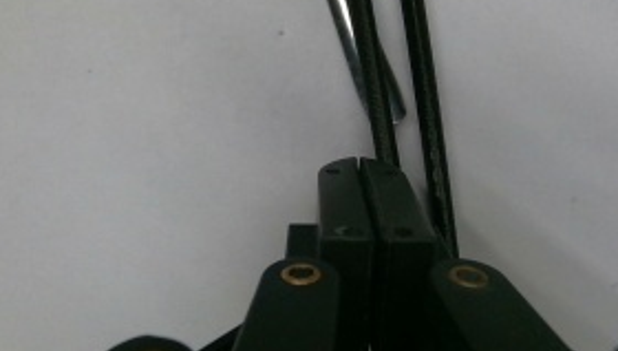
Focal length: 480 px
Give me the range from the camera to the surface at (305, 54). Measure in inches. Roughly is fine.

The depth is 5 inches.

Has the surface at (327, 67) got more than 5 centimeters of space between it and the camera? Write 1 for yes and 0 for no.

1

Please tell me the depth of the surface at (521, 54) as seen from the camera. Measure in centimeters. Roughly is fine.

About 12 centimeters from the camera.

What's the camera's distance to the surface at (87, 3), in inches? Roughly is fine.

Maybe 5 inches.

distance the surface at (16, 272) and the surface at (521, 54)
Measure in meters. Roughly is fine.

Somewhere around 0.13 meters.

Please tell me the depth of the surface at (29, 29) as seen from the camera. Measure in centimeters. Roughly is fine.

12 centimeters or so.

